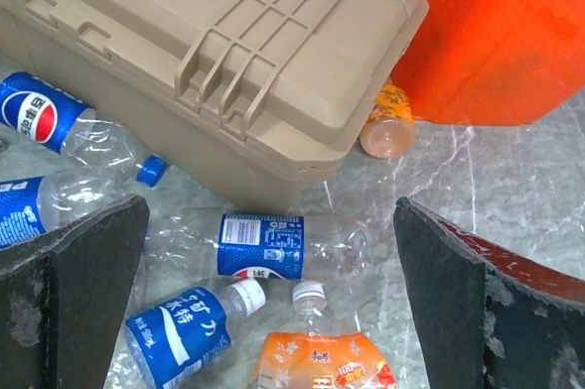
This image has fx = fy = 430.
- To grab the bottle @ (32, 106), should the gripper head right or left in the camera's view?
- left
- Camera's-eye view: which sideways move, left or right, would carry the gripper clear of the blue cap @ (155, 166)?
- right
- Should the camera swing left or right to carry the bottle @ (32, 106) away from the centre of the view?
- right
